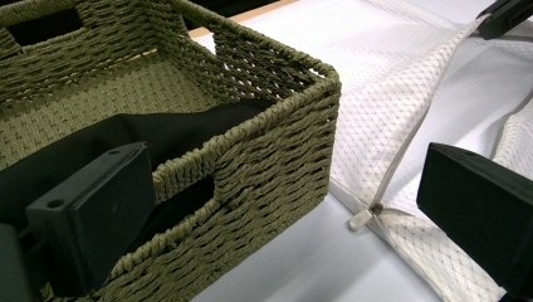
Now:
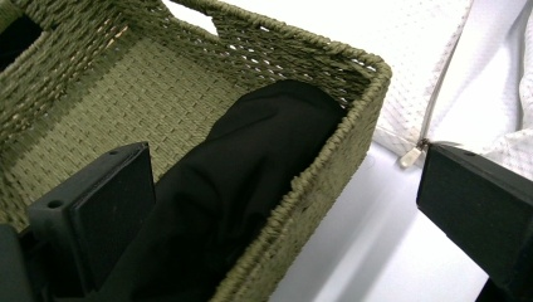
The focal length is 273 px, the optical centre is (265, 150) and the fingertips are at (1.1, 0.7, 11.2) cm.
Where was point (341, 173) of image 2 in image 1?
[284, 195]
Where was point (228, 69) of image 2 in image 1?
[221, 94]
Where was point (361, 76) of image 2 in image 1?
[313, 82]
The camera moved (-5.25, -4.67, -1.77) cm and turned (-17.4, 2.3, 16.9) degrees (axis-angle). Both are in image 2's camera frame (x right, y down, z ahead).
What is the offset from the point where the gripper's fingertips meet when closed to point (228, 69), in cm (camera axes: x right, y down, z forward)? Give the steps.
In image 1: (221, 94)
Lens distortion: small
Without the rotation = (221, 94) rotated by (17.4, -2.3, -16.9) degrees = (175, 19)
Shift in x = 175 - 228 = -53 px
Pixels from centre = 175 - 265 = -90 px
Depth = (focal length × move right - pixels from centre × move ahead) / shift = (273 × (-5.25) - (-90) × (-1.77)) / (-53) = (-1433.25 - 159.3) / (-53) = -1592.55 / (-53) = 30.0 cm
Right of the camera = (x - centre x) × depth / focal length = (228 - 265) × 30.0 / 273 = -4.1 cm
Down from the camera = (y - centre y) × depth / focal length = (69 - 150) × 30.0 / 273 = -8.9 cm
Offset = (right, down, depth) - fingertips = (-4.1, -8.9, 30.0) - (1.1, 0.7, 11.2) = (-5.2, -9.6, 18.8) cm
If I closed now, would that point be between the fingertips? no
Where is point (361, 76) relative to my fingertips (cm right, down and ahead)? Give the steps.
In image 1: (313, 82)
Lens distortion: small
Without the rotation = (313, 82) rotated by (17.4, -2.3, -16.9) degrees = (270, -26)
Shift in y = -26 - 76 = -102 px
Pixels from centre = -26 - 150 = -176 px
Depth = (focal length × move down - pixels from centre × move ahead) / shift = (273 × (-4.67) - (-176) × (-1.77)) / (-102) = (-1274.91 - 311.52) / (-102) = -1586.43 / (-102) = 15.6 cm
Right of the camera = (x - centre x) × depth / focal length = (361 - 265) × 15.6 / 273 = 5.5 cm
Down from the camera = (y - centre y) × depth / focal length = (76 - 150) × 15.6 / 273 = -4.2 cm
Offset = (right, down, depth) - fingertips = (5.5, -4.2, 15.6) - (1.1, 0.7, 11.2) = (4.4, -4.9, 4.4) cm
If I closed now, would that point be between the fingertips? no
